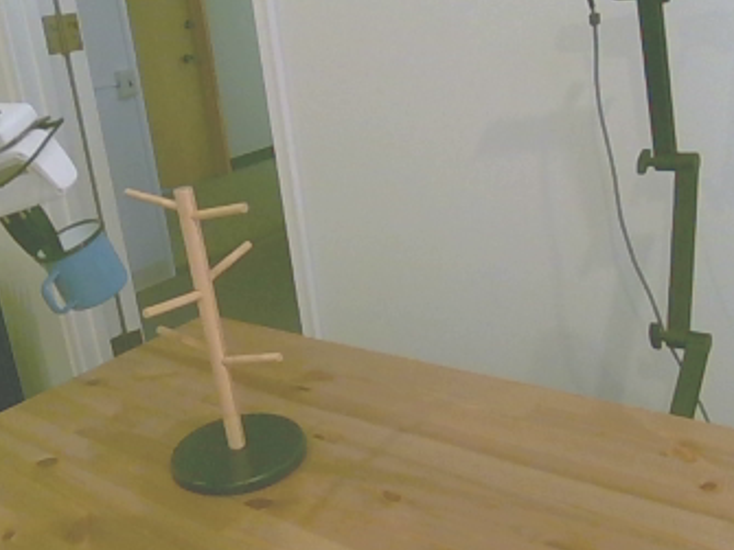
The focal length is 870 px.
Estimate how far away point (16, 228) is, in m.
1.024
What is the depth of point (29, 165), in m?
0.945
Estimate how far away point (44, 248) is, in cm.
102.9
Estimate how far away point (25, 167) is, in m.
0.955
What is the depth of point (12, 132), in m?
0.927
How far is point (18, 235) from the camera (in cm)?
103.0
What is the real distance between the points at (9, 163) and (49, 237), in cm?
11.3
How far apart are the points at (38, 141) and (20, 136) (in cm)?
1.9
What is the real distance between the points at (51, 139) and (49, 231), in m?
0.128
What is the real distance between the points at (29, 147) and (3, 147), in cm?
2.8
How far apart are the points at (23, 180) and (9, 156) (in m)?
0.034
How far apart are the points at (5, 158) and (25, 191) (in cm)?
4.5
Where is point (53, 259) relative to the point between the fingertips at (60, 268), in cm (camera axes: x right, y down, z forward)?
-0.1, -1.2, -2.1
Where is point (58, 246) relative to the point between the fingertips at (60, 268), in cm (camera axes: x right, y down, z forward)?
0.1, -2.7, -1.3
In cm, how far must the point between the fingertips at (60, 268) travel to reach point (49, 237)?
4.6
